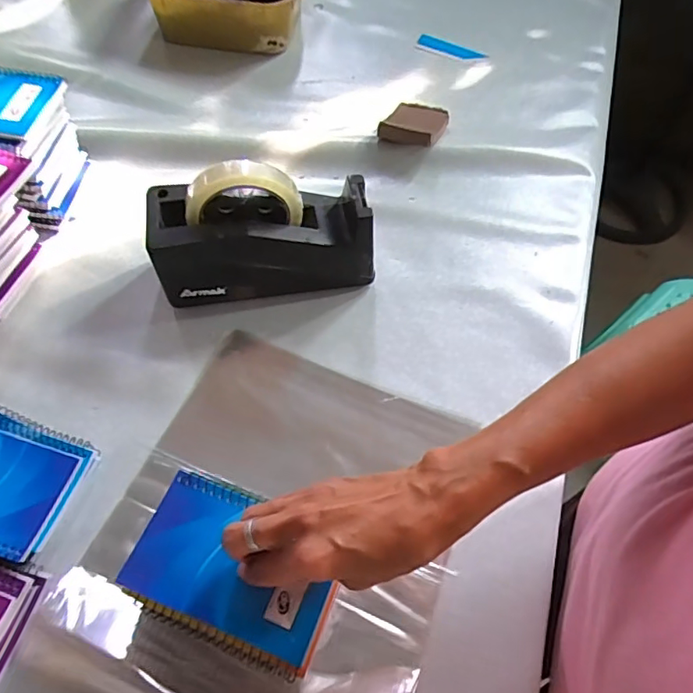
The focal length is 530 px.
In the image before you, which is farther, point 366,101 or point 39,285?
point 366,101

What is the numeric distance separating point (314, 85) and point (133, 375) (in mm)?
461

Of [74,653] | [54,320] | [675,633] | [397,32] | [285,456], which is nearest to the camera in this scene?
[675,633]

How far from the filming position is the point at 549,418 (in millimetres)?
306

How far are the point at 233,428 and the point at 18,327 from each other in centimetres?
23.1

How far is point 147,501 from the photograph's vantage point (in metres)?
0.42

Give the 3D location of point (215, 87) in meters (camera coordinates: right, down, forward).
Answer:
(-0.170, -0.335, 0.681)

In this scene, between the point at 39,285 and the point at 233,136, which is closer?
the point at 39,285

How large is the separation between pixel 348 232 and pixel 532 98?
396mm

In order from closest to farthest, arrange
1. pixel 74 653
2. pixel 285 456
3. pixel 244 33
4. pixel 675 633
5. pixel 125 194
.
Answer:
1. pixel 675 633
2. pixel 74 653
3. pixel 285 456
4. pixel 125 194
5. pixel 244 33

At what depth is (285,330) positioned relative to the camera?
51.2 cm

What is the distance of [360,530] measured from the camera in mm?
285

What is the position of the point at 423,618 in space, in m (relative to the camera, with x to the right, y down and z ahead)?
(0.057, 0.201, 0.390)

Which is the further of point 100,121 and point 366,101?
point 366,101

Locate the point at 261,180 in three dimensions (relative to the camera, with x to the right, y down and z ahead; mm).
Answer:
(-71, -137, 437)

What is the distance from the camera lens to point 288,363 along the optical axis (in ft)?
1.60

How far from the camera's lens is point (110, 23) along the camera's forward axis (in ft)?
2.45

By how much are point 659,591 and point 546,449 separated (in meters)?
0.10

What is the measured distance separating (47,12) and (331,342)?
2.170 ft

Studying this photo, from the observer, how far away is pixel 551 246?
0.57 meters

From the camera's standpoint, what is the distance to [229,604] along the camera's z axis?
33.8 centimetres

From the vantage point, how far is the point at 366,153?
629 millimetres

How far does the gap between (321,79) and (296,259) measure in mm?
355
